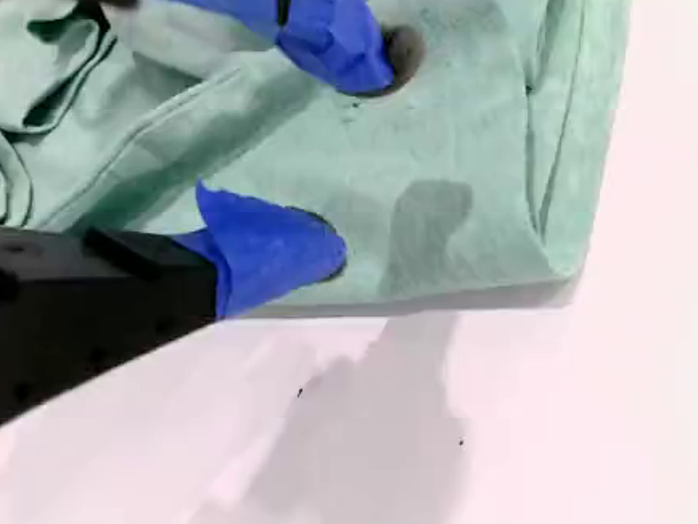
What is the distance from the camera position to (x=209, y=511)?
163 mm

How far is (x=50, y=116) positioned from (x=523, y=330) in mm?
171

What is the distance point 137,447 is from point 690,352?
0.433 ft

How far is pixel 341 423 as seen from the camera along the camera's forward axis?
15.7cm

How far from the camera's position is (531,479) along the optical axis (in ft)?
0.438

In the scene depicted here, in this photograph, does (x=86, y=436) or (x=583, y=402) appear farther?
(x=86, y=436)

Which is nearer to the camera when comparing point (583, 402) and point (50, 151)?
point (583, 402)

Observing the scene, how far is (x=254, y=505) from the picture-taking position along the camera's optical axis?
158 millimetres

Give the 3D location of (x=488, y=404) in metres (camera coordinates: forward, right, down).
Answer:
(0.144, 0.029, 0.033)

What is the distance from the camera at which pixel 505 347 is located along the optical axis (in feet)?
0.485

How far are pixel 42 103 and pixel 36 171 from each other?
26mm

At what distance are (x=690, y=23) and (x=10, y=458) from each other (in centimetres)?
21.2

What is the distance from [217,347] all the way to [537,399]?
85 millimetres

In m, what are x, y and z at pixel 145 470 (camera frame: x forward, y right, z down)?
(0.176, -0.049, 0.056)

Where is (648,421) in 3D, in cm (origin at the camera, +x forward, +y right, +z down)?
(12.9, 5.7, 3.3)

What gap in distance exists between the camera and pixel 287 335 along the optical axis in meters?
0.175

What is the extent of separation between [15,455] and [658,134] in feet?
0.612

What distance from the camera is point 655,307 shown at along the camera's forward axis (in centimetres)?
13.7

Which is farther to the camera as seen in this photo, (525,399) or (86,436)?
(86,436)

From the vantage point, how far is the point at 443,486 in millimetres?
141

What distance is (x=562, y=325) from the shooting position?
14.4cm
